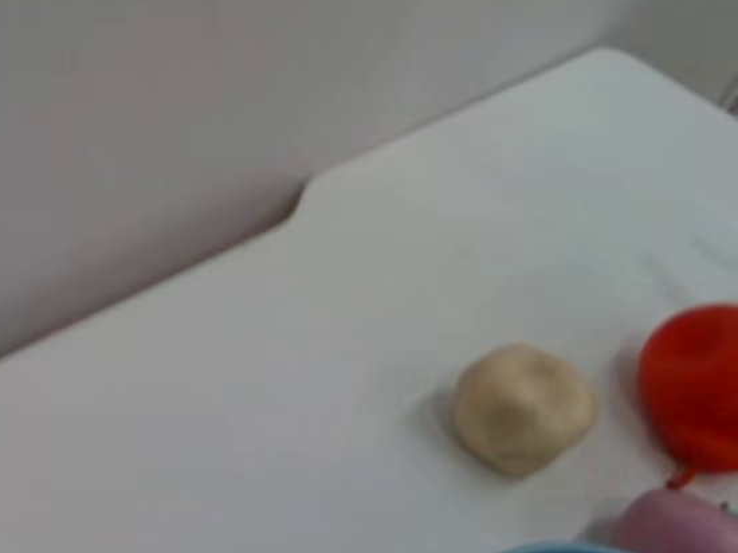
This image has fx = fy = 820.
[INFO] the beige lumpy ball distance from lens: 36.3 centimetres
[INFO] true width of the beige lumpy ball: 6.1 centimetres
